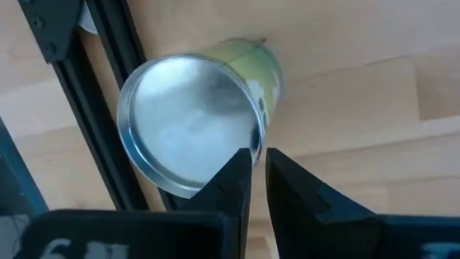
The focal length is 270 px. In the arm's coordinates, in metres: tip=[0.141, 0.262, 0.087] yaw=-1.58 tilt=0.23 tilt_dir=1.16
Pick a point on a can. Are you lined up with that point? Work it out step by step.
Can: pixel (199, 95)
Spot straight below the gripper: (273, 105)
Gap right in the image: about -0.027 m
Gap up in the image: about 0.024 m
Image right, in the arm's axes = (cos(yaw), sin(yaw)) = (cos(-1.58), sin(-1.58)) = (-0.009, -1.000)
Image up, in the arm's axes = (-sin(yaw), cos(yaw)) = (1.000, -0.009)
Move = gap right * image right + gap up * image up = -0.027 * (-0.009, -1.000) + 0.024 * (1.000, -0.009) = (0.024, 0.027) m
New position = tip + move = (0.141, 0.262) + (0.024, 0.027) = (0.165, 0.289) m
Length of the move = sqrt(0.024^2 + 0.027^2) = 0.036 m
Lined up (within 0.02 m)? 0.036 >= 0.02, so no
